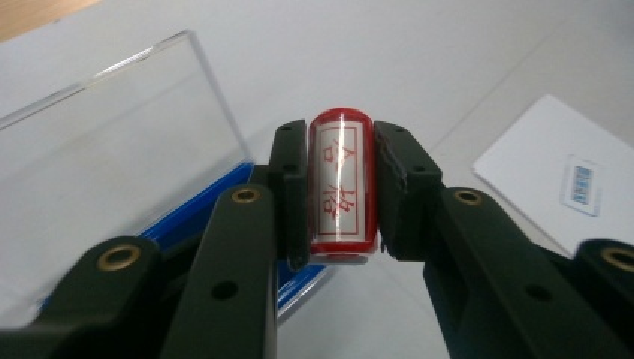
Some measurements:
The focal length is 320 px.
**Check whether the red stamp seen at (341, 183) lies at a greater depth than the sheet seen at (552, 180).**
No.

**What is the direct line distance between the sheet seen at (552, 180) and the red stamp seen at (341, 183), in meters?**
0.205 meters.

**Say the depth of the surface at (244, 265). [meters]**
0.059 meters.

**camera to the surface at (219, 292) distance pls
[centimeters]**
5.5 centimeters.

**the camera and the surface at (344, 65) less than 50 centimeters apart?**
Yes.

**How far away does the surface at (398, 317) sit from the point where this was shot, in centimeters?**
18.6 centimeters.

